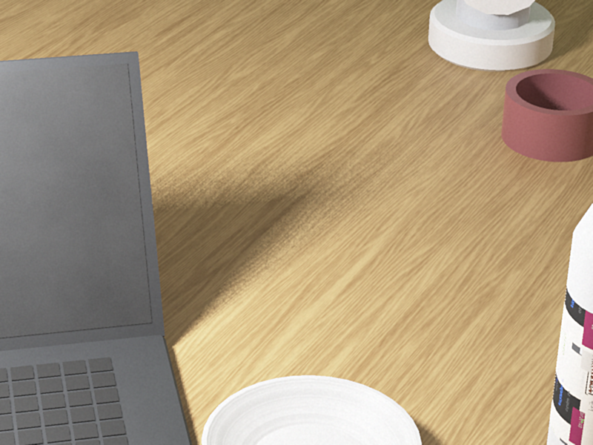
Which is nearer to the camera, would you say: pixel (353, 127) or pixel (296, 428)? Reply in plain English. It looks like pixel (296, 428) is nearer.
Range to pixel (559, 380) (feet)? Reply in plain English. 3.7 ft or so.
Need to know if pixel (126, 152) is further from the camera than pixel (395, 142). No.
What's the camera's distance to pixel (259, 118) (feet)? Reply in plain English. I'd estimate 5.3 ft.
